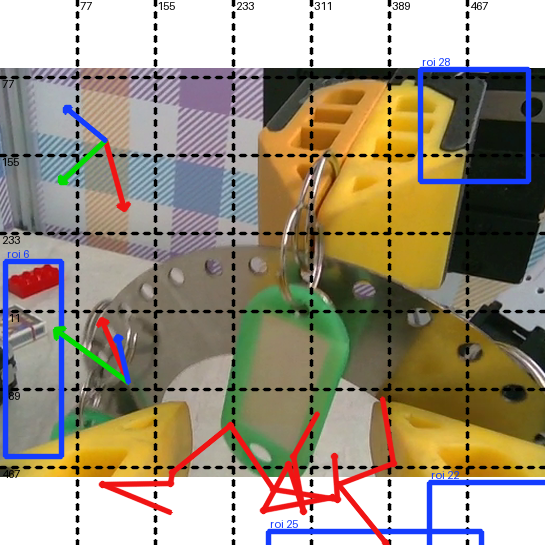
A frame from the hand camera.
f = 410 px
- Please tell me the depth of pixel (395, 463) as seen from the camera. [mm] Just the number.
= 76
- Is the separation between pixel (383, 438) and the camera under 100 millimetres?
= Yes.
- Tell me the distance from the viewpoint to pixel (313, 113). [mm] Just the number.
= 110
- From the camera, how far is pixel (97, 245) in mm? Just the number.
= 821
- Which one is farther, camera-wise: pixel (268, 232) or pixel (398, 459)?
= pixel (268, 232)
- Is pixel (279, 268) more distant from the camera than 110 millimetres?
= No.
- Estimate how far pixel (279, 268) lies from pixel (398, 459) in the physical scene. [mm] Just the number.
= 42
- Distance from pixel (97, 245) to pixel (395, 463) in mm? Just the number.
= 837
